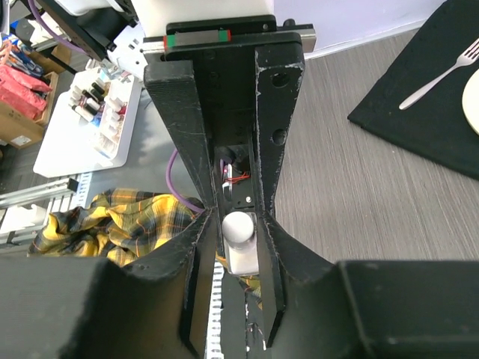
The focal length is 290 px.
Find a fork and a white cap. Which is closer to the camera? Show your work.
Fork: pixel (468, 57), depth ≈ 51.6 cm
White cap: pixel (238, 224), depth ≈ 14.1 cm
Compare the depths: 14.1 < 51.6
Closer to the camera: white cap
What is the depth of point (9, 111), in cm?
207.8
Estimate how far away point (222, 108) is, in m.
0.166
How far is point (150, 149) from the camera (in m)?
0.702
